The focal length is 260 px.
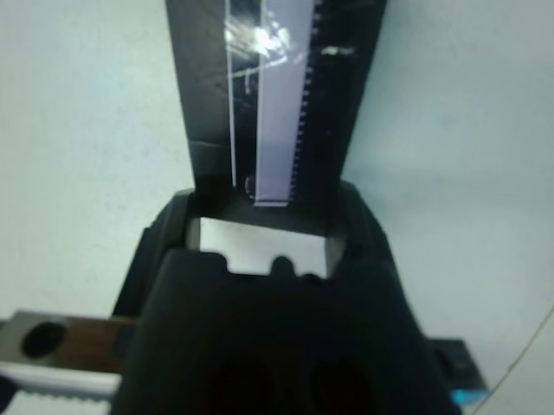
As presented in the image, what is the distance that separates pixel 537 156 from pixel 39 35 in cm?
25.6

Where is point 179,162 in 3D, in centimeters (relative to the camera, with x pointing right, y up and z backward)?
(-4.4, 2.5, -13.4)

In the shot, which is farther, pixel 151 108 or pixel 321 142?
pixel 151 108

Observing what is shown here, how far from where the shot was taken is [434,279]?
0.473 ft

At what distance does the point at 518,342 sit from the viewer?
0.509 feet

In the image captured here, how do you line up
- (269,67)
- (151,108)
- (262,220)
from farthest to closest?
1. (151,108)
2. (262,220)
3. (269,67)

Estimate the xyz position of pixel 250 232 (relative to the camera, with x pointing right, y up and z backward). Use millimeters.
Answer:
(-8, -13, -143)

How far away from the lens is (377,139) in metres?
0.123

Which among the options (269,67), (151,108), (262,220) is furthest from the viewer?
(151,108)

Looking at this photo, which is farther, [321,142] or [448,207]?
[448,207]

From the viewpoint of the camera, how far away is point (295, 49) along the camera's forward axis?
6.9cm

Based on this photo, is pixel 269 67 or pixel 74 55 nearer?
pixel 269 67

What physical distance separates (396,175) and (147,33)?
0.451 feet

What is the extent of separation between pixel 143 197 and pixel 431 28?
0.528 ft

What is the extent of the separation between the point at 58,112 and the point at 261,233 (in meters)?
0.122

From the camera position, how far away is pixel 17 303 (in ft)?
0.521

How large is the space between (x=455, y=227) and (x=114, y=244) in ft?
0.618

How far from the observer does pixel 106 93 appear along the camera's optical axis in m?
0.126

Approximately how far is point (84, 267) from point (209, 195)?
10.7 centimetres

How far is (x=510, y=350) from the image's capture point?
15.7 centimetres

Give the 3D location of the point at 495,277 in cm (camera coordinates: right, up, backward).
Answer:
(13.1, -3.9, -14.2)

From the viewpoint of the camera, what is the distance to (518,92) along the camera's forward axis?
0.119 m

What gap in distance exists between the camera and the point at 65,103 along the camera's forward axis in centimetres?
12.7
